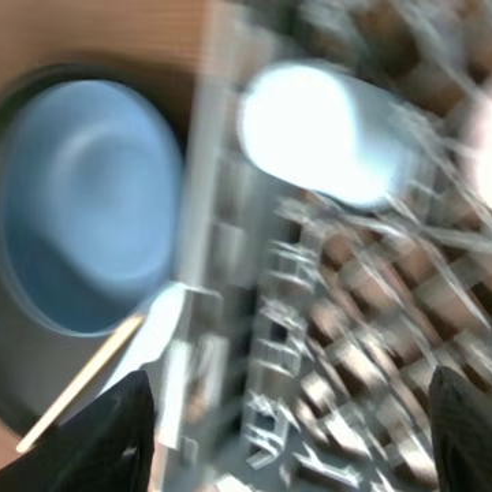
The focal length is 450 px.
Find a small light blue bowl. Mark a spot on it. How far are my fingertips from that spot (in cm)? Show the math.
Where the fingertips would meet: at (295, 406), depth ≈ 9.5 cm
Small light blue bowl: at (89, 179), depth ≈ 40.5 cm
Ahead = object depth - fingertip depth = 40.5 - 9.5 = 31.0 cm
Right of the fingertips ≈ -19.0 cm
Down from the fingertips ≈ -9.4 cm
Straight-line distance = sqrt(ahead^2 + right^2 + down^2) = sqrt(31.0^2 + (-19.0)^2 + (-9.4)^2) = 37.6 cm
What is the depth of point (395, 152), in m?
0.254
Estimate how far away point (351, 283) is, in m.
0.307
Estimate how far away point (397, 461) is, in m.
0.294
